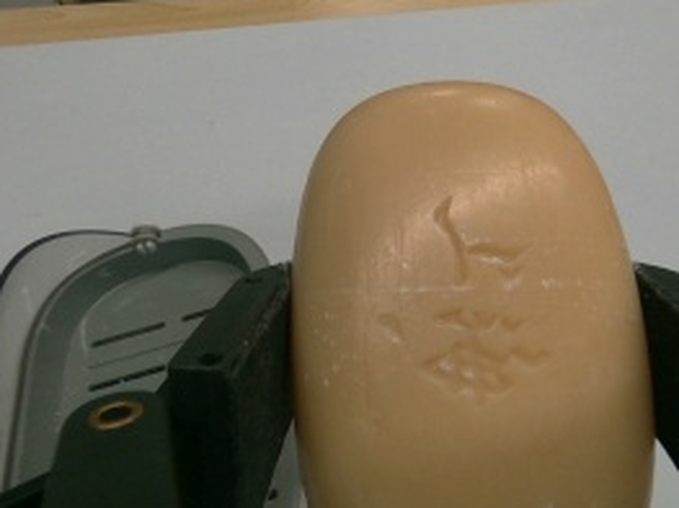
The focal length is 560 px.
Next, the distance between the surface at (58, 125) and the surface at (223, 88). 8.7 cm
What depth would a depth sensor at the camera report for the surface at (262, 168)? 29.6 cm
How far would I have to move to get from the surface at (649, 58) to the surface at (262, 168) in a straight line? 29.5 cm
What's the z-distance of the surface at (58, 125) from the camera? 30.6 cm
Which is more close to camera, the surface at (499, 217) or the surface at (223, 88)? The surface at (499, 217)
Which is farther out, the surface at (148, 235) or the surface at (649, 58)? The surface at (649, 58)
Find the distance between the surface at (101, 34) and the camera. 37.6 cm
